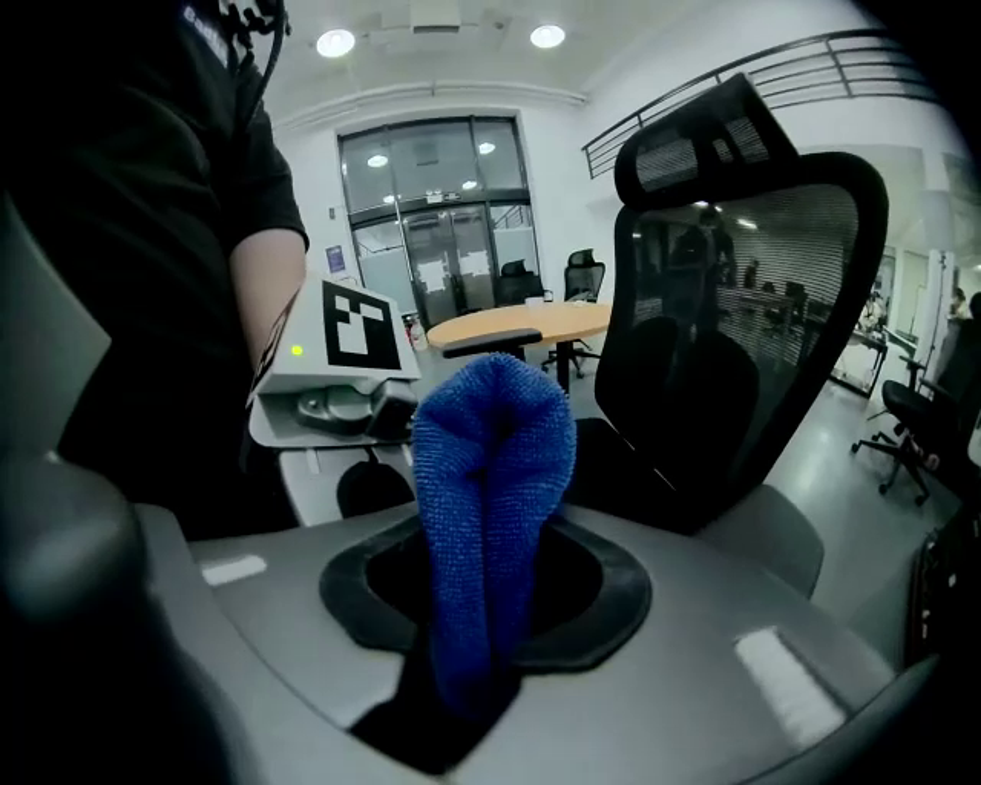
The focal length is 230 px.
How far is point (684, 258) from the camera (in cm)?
29.9
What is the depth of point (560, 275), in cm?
440.1
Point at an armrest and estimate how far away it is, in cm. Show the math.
Location: (495, 342)
Edges: (444, 351), (541, 335)
Size in the image = sqrt((541 - 444)^2 + (351 - 335)^2) = 98 px
True size ≈ 23.2 cm
Distance = focal length * true size / size in the image = 230 * 23.2 / 98 = 54.4 cm
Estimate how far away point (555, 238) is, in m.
4.109
